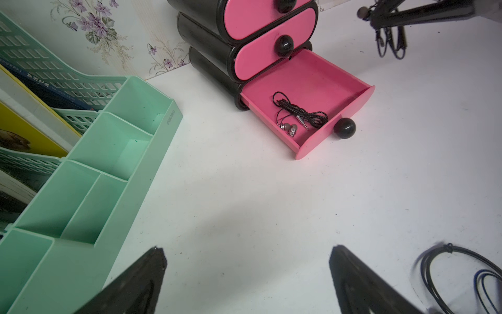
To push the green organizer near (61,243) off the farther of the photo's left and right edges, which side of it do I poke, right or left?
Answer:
left
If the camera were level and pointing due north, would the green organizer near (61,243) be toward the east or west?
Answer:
west
